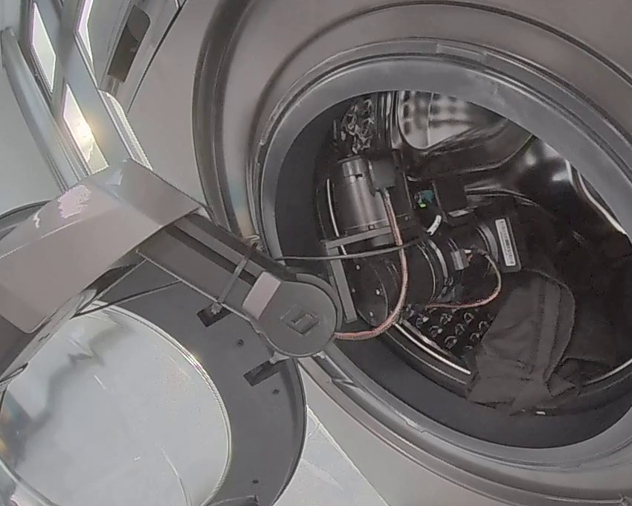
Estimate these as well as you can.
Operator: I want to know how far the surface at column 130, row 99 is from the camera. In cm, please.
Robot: 37.9
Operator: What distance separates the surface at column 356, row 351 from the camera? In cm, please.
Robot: 38.0
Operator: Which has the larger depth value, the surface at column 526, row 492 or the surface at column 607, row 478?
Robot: surface at column 526, row 492
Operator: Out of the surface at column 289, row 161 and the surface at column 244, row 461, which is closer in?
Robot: surface at column 289, row 161
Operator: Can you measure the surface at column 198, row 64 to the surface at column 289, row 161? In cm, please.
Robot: 9.6
